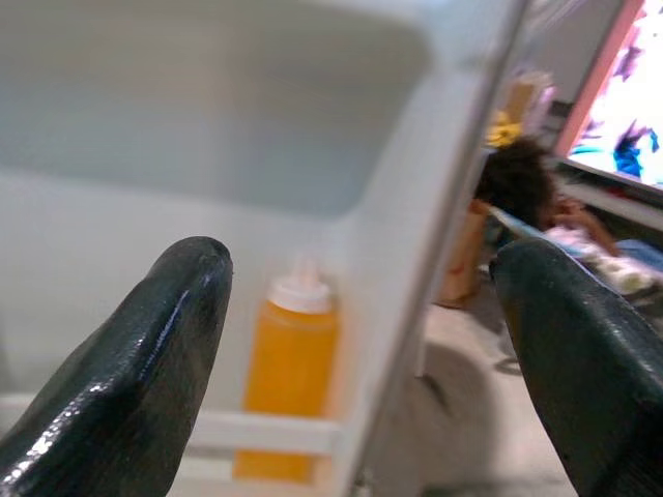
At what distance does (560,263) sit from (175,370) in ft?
0.24

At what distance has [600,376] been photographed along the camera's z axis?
0.211ft

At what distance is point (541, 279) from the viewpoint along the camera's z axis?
0.270 ft

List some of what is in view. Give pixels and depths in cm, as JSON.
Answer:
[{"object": "orange bottle", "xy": [288, 382], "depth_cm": 26.7}]

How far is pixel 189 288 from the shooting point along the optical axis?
0.07 meters

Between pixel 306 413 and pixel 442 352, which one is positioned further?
pixel 442 352

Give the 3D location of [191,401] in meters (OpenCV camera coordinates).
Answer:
(-0.025, 0.028, 0.074)

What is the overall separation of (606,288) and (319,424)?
22.9 centimetres

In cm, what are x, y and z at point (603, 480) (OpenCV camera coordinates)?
(4.2, 3.7, 6.5)

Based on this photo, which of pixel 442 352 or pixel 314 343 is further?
pixel 442 352

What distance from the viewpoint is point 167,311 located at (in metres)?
0.07

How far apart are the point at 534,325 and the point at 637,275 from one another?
0.99 m

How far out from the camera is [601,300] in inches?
2.73

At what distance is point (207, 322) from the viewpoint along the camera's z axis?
0.08 metres

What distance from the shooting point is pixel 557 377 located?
0.07m

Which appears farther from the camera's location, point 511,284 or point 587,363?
point 511,284

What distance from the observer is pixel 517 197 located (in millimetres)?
898

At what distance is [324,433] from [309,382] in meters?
0.03
